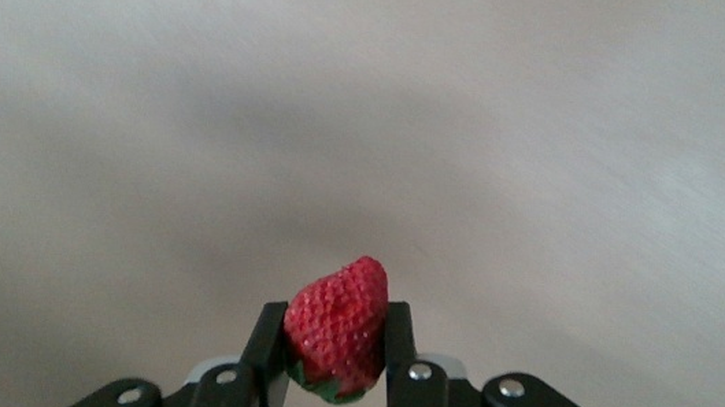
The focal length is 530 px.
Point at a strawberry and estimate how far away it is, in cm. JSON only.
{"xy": [333, 321], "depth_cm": 13.9}
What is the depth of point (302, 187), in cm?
25.9
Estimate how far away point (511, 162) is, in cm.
24.0
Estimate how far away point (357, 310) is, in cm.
14.2
